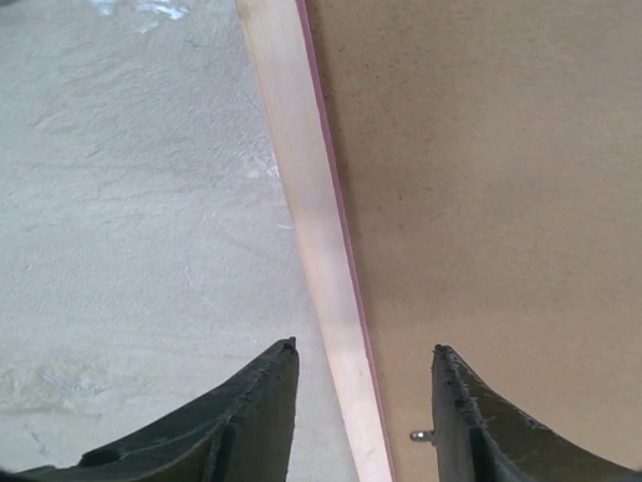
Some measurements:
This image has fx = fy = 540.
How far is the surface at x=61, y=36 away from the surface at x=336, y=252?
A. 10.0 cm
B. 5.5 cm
A
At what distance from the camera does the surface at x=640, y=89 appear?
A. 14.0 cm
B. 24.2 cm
A
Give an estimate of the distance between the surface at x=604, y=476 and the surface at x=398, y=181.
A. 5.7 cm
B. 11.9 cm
B
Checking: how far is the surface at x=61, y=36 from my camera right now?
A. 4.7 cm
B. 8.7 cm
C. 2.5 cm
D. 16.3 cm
D
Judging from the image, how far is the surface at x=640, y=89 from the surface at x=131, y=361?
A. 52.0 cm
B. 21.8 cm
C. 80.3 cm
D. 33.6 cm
B
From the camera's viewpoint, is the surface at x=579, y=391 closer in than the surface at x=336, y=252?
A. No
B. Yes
A
